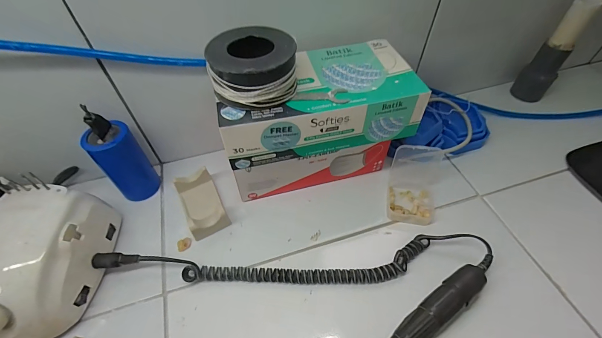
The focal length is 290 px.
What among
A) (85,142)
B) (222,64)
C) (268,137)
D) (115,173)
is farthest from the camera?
(115,173)

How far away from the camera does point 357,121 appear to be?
11.66 inches

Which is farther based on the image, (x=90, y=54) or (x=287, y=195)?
(x=287, y=195)

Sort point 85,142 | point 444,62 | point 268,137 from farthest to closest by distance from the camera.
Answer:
1. point 444,62
2. point 85,142
3. point 268,137

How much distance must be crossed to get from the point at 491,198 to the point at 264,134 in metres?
0.549

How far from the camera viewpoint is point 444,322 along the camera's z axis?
27.8cm

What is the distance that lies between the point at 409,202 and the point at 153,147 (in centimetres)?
35.6

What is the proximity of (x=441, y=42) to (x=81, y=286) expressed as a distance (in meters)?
0.740

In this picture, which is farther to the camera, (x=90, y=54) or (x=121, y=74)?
(x=121, y=74)

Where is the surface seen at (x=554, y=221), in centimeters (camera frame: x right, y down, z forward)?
(44.1, 9.2, 51.1)

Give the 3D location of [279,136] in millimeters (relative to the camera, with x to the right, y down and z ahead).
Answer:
(-21, -32, 289)

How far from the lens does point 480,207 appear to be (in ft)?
1.247

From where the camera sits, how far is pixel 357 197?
0.407 m

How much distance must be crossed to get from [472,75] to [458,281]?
44.9cm

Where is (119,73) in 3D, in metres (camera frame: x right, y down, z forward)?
(-0.205, -0.108, 0.333)

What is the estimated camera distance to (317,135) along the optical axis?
0.300m

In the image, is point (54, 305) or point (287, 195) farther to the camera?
point (287, 195)

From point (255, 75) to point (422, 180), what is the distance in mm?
277

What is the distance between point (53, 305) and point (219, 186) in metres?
0.205

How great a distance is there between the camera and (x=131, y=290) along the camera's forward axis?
353 millimetres

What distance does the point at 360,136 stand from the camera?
1.042ft

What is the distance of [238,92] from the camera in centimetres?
26.6

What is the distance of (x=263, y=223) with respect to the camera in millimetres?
374
